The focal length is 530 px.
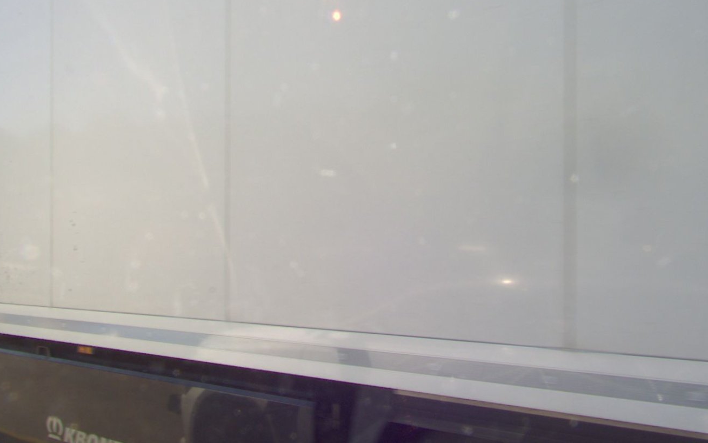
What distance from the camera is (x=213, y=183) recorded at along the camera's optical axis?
2015 mm

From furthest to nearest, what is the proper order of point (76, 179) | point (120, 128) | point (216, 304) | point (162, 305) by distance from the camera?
point (76, 179)
point (120, 128)
point (162, 305)
point (216, 304)

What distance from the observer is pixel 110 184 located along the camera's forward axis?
235 cm

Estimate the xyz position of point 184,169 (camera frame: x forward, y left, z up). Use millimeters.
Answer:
(2107, 692, 190)

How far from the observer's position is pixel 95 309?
2.36 m

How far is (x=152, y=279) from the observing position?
2153mm

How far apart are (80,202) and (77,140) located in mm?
276

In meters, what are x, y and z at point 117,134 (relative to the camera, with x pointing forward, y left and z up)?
(2.34, 1.05, 0.35)

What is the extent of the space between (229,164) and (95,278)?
0.90m

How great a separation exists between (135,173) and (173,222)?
1.02ft

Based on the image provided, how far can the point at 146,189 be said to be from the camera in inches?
87.4

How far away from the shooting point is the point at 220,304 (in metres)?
1.95

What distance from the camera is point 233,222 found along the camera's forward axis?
1.98 m

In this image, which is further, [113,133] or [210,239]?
[113,133]

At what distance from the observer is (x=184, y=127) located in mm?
2107

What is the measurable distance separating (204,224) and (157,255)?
0.93 feet

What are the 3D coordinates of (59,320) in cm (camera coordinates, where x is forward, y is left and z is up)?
(244, 137, -44)

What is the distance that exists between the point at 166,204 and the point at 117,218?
12.5 inches

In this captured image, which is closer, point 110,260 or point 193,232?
point 193,232

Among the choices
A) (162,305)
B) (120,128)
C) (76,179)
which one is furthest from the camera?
(76,179)

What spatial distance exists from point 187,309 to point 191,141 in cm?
62

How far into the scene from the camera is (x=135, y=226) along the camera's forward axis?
225 centimetres

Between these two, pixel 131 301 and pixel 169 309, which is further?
pixel 131 301
